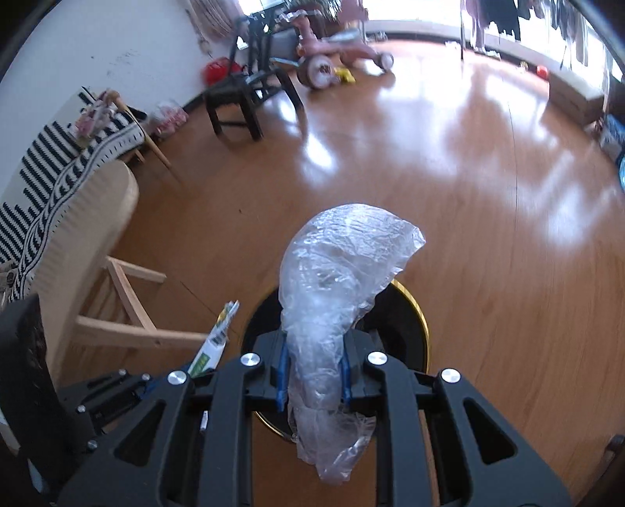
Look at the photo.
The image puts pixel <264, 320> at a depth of 34.8 cm.
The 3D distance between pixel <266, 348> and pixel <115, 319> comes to 61.2 cm.
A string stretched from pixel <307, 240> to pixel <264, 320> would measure 27.0 cm.
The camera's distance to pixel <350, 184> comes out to 74.4 cm.
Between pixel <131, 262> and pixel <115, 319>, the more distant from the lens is pixel <131, 262>.
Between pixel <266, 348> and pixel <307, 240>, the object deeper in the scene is pixel <307, 240>.
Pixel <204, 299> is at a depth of 66.9 cm.
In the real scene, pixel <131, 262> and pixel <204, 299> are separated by 55.8 cm, point to point.
